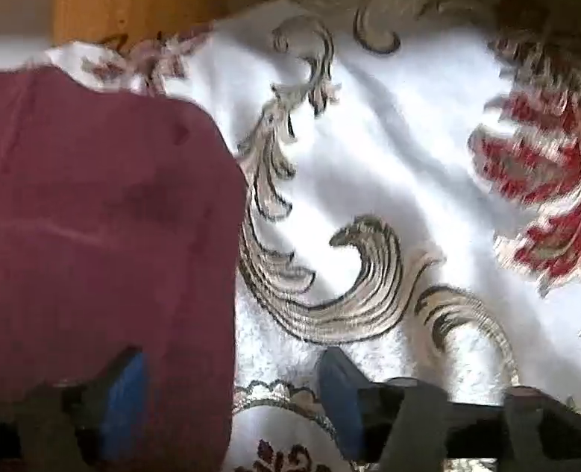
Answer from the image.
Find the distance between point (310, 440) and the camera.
172 mm.

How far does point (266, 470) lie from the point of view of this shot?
Roughly 167 mm.

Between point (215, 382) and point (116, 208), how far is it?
Somewhere around 71 mm.

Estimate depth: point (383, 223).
It's about 207 mm away.

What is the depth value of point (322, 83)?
The depth is 254 mm.

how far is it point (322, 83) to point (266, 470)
Close to 173 mm.

